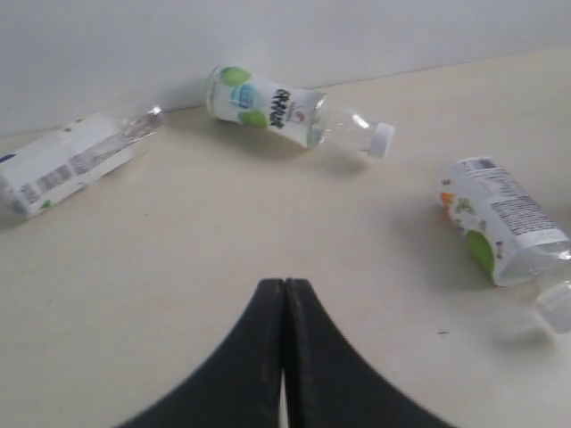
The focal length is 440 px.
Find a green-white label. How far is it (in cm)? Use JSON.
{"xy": [241, 97], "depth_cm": 51.6}
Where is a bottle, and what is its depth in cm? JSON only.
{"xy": [302, 115], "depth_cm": 49.6}
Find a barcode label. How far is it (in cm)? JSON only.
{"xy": [60, 174], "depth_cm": 41.7}
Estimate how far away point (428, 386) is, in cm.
34.1
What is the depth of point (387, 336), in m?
0.369
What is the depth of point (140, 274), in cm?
39.7
